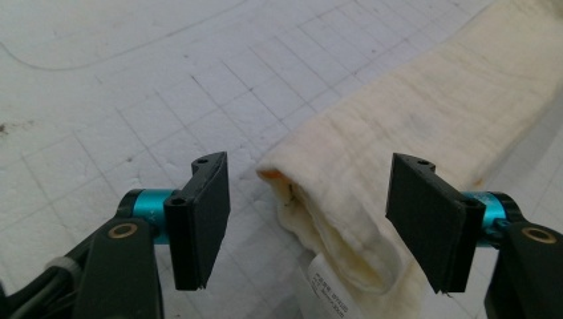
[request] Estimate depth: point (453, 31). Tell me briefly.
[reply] 21.3 cm, roughly.
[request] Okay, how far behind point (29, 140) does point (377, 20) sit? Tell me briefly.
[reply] 8.2 cm.
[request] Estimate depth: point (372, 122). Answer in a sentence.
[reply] I'd say 13.1 cm.
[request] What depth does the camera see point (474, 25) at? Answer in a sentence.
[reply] It's roughly 18.8 cm from the lens.
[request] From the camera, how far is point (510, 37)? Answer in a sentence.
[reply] That's 18.8 cm.
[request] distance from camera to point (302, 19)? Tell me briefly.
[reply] Estimated at 18.8 cm.
